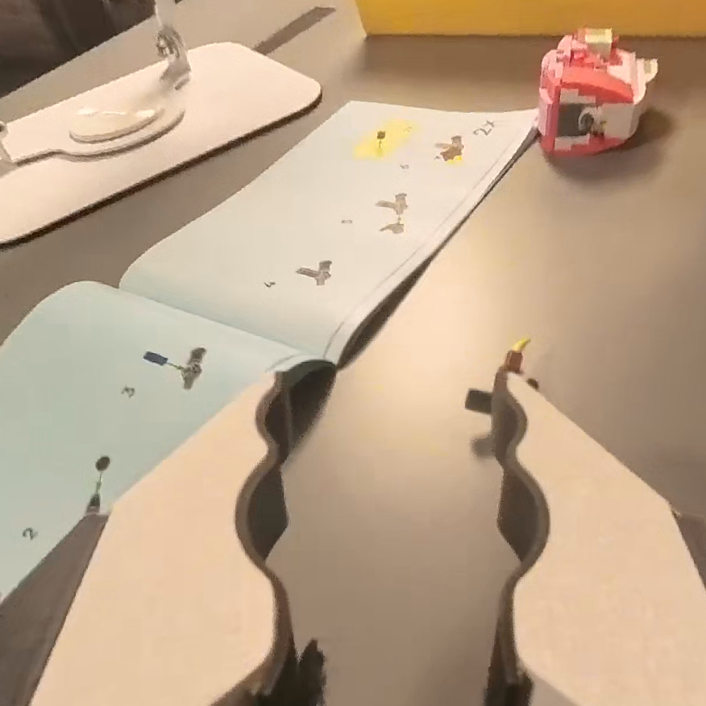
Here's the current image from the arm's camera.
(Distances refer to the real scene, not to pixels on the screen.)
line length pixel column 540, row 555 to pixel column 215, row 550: 44mm
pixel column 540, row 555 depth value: 84mm
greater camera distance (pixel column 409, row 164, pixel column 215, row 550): pixel column 409, row 164
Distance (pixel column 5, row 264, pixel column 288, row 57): 251mm
